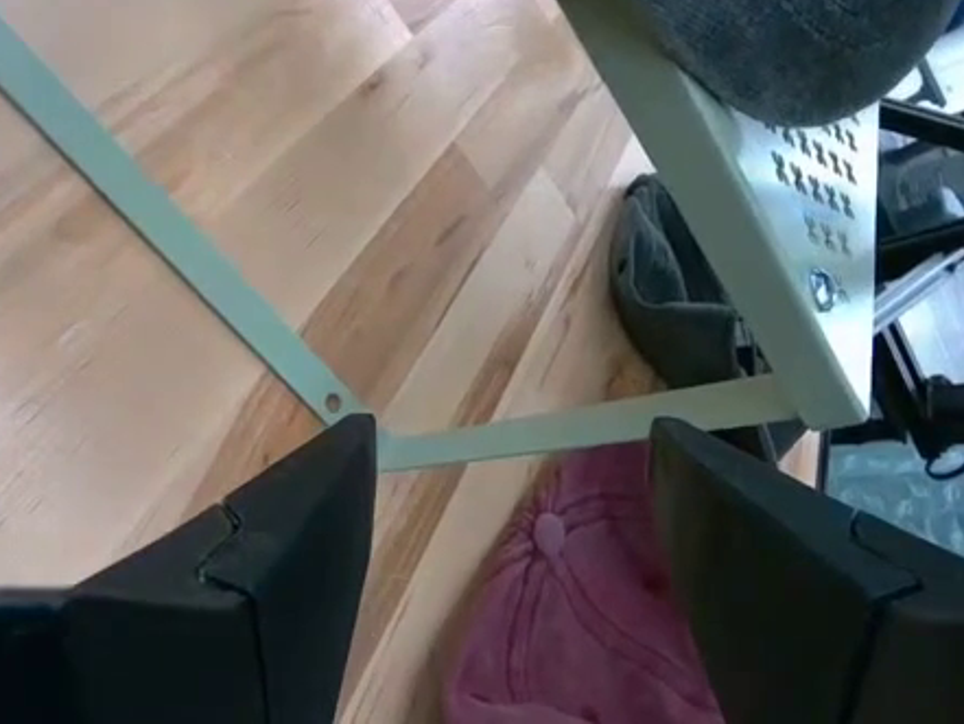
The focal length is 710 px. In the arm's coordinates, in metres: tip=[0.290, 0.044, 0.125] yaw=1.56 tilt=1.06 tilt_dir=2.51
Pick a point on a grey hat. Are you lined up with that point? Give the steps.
Grey hat: pixel (796, 20)
Going straight down, the gripper lands at: (158, 544)
Error right in the image ≈ 0.013 m
Error up in the image ≈ 0.064 m
Image right, in the arm's axes = (cos(yaw), sin(yaw)) = (cos(1.56), sin(1.56)) = (0.011, 1.000)
Image up, in the arm's axes = (-sin(yaw), cos(yaw)) = (-1.000, 0.011)
Move = error right × image right + error up × image up = 0.013 × (0.011, 1.000) + 0.064 × (-1.000, 0.011) = (-0.064, 0.014) m
New position = tip + move = (0.290, 0.044) + (-0.064, 0.014) = (0.226, 0.058) m
Distance to move = √((-0.064)² + 0.014²) = 0.066 m
Lined up (within 0.02 m)? 0.066 ≥ 0.02, so no
